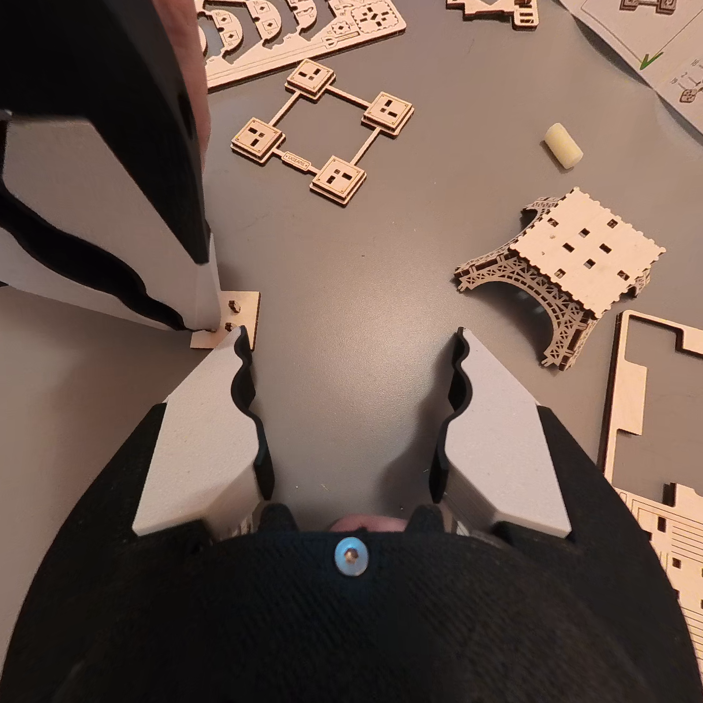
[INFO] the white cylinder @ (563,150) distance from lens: 17 centimeters
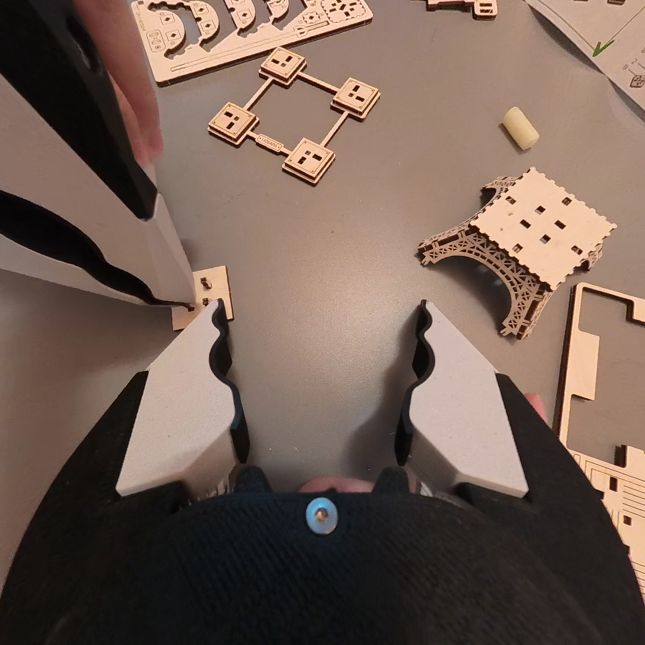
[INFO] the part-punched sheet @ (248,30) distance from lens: 21 centimeters
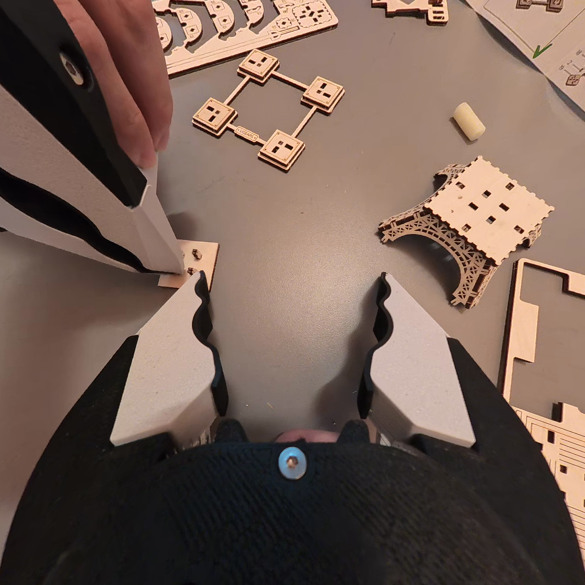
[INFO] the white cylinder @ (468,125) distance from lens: 17 centimeters
